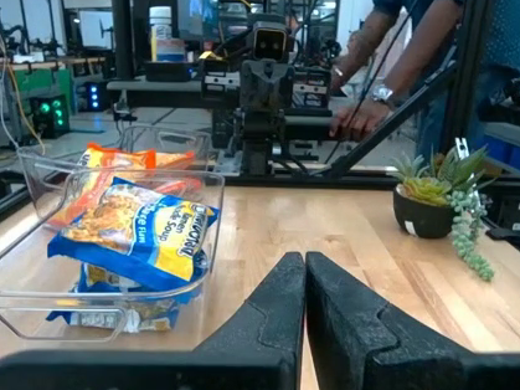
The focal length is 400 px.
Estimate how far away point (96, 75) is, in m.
5.846
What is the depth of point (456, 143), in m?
0.725
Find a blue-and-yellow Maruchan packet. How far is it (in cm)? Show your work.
Pixel: (137, 235)
Opposite edges: (81, 216), (197, 253)
Size in the image = sqrt((197 - 81)^2 + (253 - 216)^2) = 122 px
Actual size: about 10.3 cm
Depth = focal length * actual size / size in the image = 400 * 10.3 / 122 = 33.8 cm
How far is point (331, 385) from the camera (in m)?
0.082
